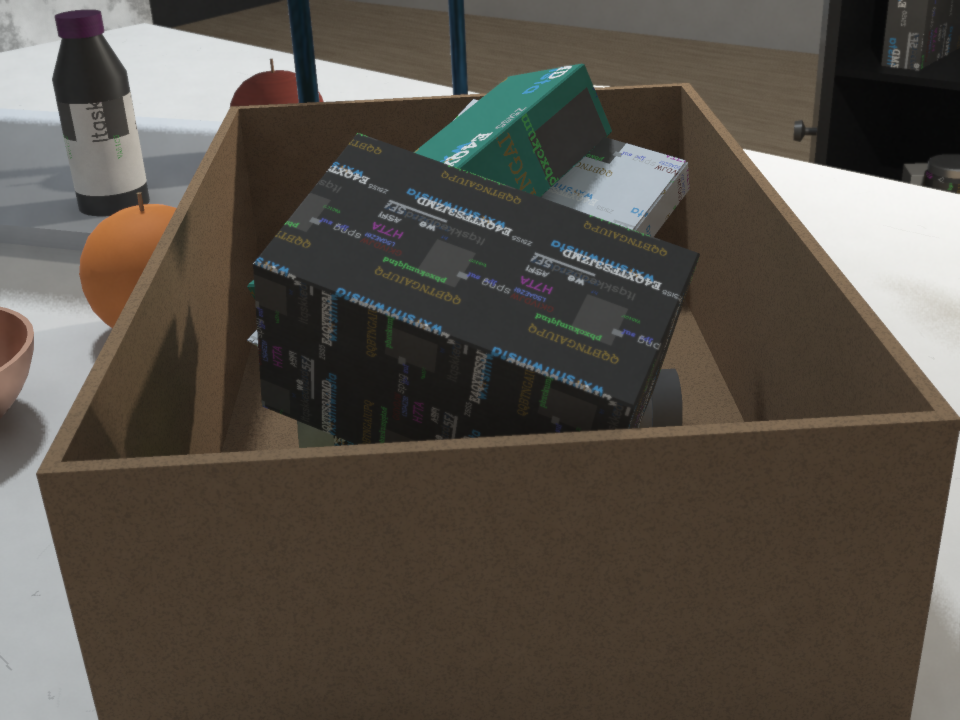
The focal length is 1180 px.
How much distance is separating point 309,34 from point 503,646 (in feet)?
1.41

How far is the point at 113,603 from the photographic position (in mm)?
349

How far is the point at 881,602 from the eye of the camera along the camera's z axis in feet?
1.19

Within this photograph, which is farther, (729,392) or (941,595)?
(729,392)

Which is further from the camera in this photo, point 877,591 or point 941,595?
point 941,595

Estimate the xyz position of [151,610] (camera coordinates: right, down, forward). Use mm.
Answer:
(-98, 75, 351)

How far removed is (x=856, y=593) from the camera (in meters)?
0.36

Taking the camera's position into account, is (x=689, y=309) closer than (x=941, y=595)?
No

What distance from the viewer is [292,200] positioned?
68.6 centimetres

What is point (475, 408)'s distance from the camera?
14.36 inches

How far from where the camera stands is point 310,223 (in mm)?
371

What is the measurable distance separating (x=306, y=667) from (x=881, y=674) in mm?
182

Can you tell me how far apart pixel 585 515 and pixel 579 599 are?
0.101ft

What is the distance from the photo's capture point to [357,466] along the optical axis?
33.1 cm

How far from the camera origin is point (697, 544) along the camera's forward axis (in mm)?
349

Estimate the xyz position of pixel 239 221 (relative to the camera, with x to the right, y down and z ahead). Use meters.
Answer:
(-0.131, -0.075, 0.642)

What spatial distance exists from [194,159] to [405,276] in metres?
0.62
